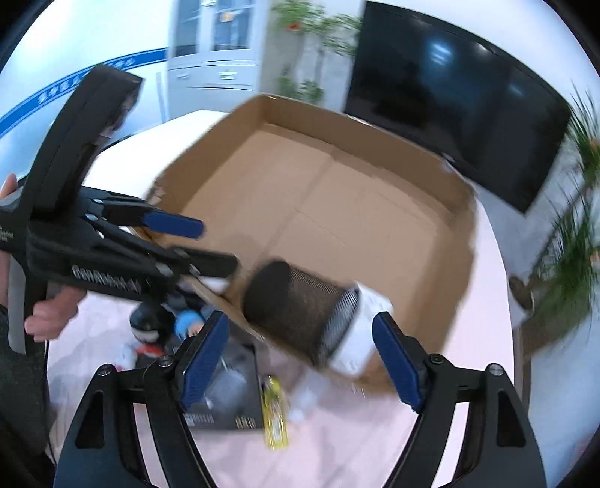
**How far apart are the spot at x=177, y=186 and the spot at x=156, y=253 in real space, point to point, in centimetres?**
21.9 centimetres.

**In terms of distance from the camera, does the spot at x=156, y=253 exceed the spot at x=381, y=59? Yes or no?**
No.

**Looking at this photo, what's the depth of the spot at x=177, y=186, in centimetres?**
29.1 centimetres.

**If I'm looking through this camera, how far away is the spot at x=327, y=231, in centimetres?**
28.7 centimetres.

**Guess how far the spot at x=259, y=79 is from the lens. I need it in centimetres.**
89.7 centimetres.

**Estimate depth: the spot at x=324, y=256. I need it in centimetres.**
27.6 centimetres.

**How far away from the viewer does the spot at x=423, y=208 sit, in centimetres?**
30.6 centimetres.

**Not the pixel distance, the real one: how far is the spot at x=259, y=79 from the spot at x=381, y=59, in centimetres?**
57.7 centimetres.

